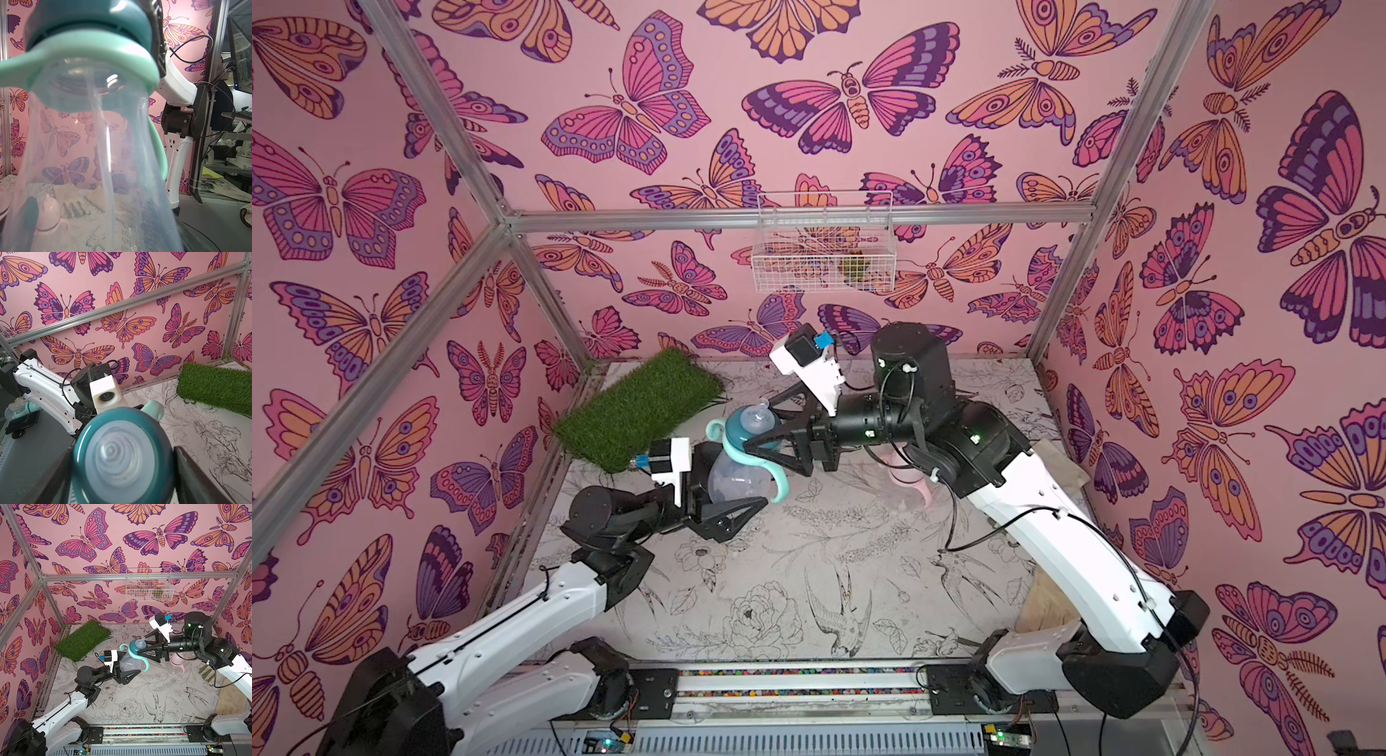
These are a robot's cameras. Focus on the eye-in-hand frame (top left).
Work out whether the surface at (198, 196) or the surface at (194, 90) is the more distant one.
=> the surface at (198, 196)
is the surface at (219, 169) behind the surface at (177, 159) depth-wise
(yes/no)
=> yes
So how far away from us is the surface at (88, 222) in this picture?
=> 2.3 in
Camera distance of the surface at (191, 170)?
=> 30.1 in
What depth does the camera see the surface at (187, 184) at?
=> 30.8 in
How far from the surface at (194, 90) is the surface at (177, 159)?
=> 7.2 in
